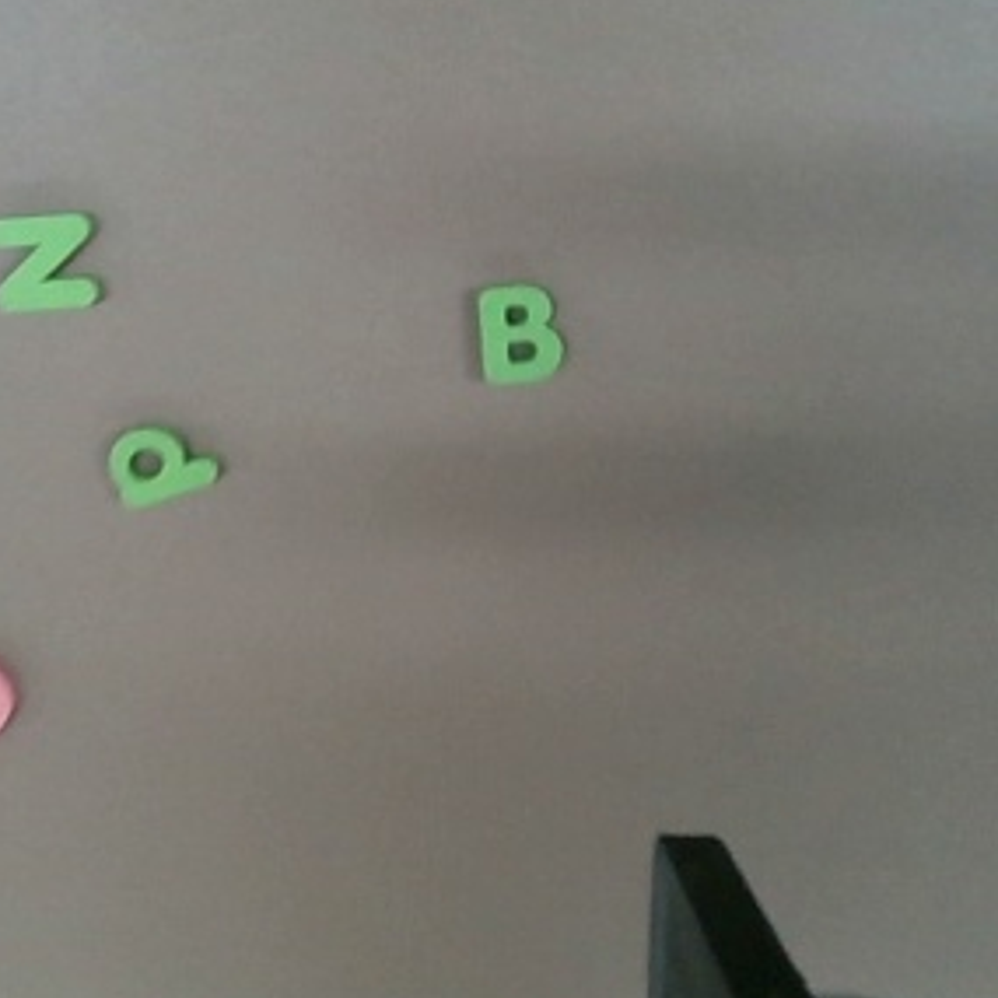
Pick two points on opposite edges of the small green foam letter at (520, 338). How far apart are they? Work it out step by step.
Real size ≈ 3.1 cm
Edge pixels: (516, 284), (524, 382)
Size in the image = √((524 - 516)² + (382 - 284)²) = 98 px
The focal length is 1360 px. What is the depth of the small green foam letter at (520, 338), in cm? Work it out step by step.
Distance from the camera = focal length × real size / size in the image = 1360 × 3.1 / 98 = 43.0 cm
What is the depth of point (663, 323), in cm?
44.0
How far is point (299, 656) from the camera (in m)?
0.463
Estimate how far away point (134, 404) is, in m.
0.443
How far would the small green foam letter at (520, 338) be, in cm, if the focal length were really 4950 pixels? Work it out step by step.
Distance from the camera = focal length × real size / size in the image = 4950 × 3.1 / 98 = 156.6 cm
